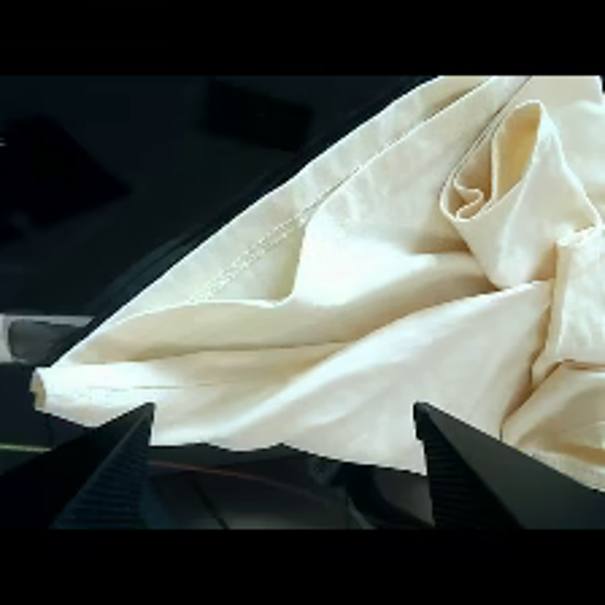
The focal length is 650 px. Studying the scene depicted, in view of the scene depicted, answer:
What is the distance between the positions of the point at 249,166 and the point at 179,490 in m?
0.14

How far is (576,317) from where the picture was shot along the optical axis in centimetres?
36.4

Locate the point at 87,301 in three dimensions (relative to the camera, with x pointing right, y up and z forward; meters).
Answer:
(-0.070, 0.004, 0.235)

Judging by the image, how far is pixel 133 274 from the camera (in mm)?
240

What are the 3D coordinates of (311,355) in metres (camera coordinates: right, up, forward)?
(0.013, -0.019, 0.284)

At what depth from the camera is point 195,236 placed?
0.25 metres

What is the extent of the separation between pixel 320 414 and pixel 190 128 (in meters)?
0.13

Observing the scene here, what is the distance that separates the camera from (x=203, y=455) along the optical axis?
28.7 centimetres

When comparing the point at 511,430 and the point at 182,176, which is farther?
the point at 511,430

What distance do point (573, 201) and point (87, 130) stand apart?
24.9 cm

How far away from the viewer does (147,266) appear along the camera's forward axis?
241 mm

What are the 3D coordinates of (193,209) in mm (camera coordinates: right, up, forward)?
(-33, 39, 242)

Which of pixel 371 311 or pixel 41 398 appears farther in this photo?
pixel 371 311

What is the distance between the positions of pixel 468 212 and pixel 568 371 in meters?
0.14

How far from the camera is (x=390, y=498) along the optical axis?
37.3 cm

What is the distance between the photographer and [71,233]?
22.2 centimetres

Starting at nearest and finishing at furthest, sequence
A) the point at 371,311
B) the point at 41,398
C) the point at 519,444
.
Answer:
1. the point at 41,398
2. the point at 371,311
3. the point at 519,444

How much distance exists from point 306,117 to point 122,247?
0.285ft

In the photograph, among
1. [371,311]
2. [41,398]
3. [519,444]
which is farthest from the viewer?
[519,444]

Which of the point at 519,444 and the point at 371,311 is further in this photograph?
the point at 519,444

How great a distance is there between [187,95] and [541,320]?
0.23 m

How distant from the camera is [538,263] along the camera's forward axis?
1.116 feet

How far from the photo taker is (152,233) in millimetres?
238
